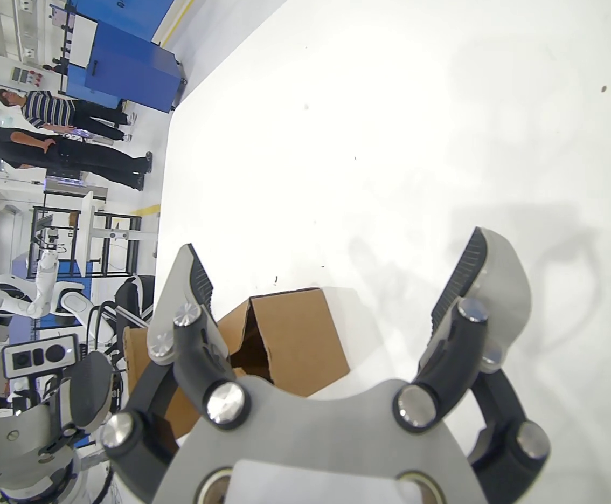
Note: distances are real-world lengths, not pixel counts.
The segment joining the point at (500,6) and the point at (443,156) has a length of 11.9 cm.
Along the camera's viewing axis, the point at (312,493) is 4.7 cm out.
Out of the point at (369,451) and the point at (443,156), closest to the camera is the point at (369,451).
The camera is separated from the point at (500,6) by 15.9 cm.
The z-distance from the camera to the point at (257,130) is 37.5 cm.
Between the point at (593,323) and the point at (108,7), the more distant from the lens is the point at (108,7).
